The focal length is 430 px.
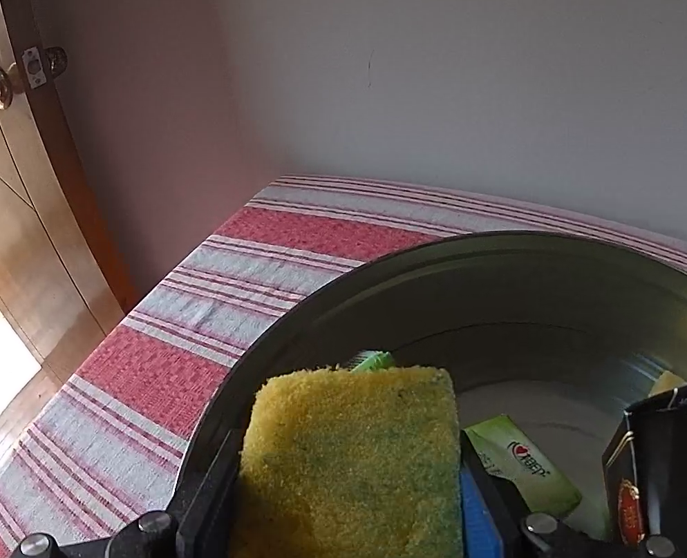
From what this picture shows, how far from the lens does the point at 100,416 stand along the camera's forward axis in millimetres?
223

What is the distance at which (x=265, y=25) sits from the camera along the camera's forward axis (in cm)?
38.0

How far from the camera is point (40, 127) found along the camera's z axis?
41.4 centimetres

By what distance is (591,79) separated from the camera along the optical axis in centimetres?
28.2

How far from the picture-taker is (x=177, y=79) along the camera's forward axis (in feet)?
1.520

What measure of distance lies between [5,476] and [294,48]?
0.441m

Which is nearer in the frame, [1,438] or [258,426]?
[258,426]

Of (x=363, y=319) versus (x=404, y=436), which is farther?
(x=363, y=319)

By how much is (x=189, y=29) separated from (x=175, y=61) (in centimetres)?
4.9

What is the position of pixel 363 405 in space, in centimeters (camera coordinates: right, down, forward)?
(0.5, 3.3, 10.7)

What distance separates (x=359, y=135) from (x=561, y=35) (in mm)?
223

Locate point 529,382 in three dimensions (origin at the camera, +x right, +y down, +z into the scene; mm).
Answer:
(98, 52, 204)

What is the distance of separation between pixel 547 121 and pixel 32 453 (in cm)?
46.6

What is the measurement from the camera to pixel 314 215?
37.9 cm

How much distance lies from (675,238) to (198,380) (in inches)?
16.31

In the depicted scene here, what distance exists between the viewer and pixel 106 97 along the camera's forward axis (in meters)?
0.523

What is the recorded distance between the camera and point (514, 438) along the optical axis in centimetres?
14.9

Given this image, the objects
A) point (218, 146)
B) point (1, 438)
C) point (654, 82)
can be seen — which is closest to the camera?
point (654, 82)

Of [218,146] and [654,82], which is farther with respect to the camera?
[218,146]

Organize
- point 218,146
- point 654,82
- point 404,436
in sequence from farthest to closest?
point 218,146 > point 654,82 > point 404,436

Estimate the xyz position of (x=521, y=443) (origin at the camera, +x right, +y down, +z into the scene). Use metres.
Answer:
(0.070, 0.063, 0.147)

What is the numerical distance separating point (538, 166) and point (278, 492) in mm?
362

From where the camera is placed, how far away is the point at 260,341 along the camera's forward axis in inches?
6.32
